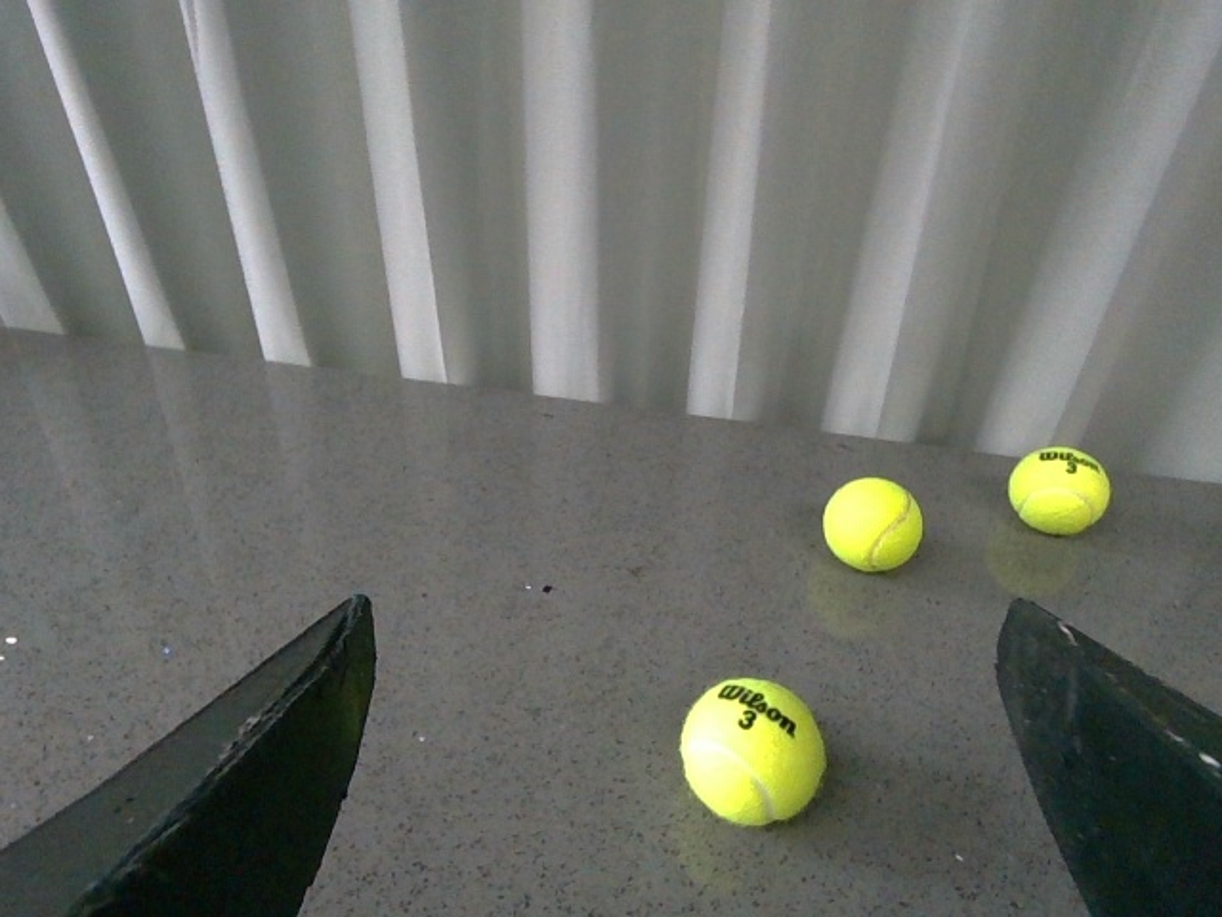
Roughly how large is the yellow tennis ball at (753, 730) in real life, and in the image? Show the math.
Physical size ≈ 6.5 cm
Opposite edges: (753, 679), (753, 824)
Size in the image = 824 - 679 = 145 px
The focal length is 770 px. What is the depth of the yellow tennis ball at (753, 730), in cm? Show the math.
Depth = focal length × physical size / size in the image = 770 × 6.5 / 145 = 34.5 cm
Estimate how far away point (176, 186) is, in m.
0.73
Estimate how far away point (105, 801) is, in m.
0.06
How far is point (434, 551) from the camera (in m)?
0.55
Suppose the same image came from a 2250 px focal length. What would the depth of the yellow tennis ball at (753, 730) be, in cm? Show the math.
Depth = focal length × physical size / size in the image = 2250 × 6.5 / 145 = 100.9 cm
